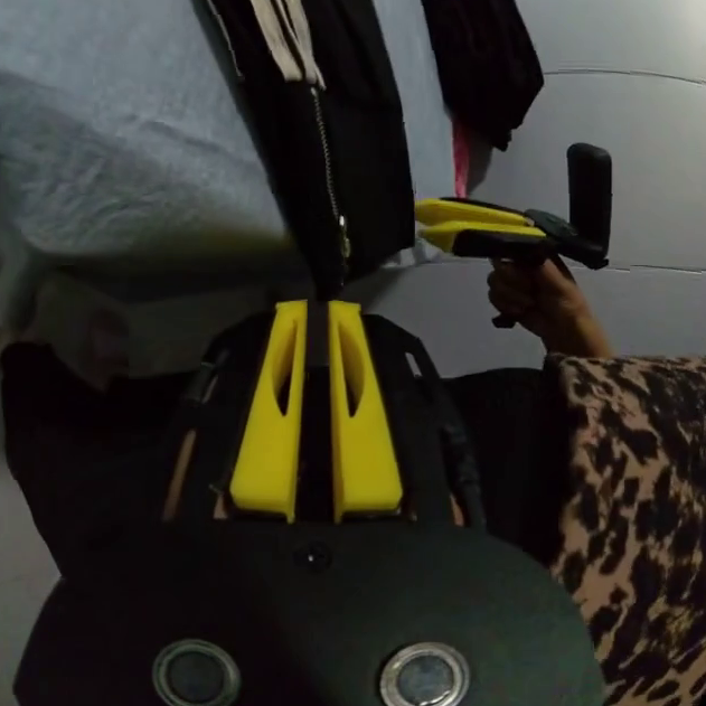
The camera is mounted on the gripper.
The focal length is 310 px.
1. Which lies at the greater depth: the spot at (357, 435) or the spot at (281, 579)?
spot at (357, 435)
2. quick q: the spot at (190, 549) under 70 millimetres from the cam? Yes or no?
Yes.
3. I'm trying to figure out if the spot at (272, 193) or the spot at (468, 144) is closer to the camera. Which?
spot at (272, 193)
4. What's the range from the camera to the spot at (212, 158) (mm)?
115
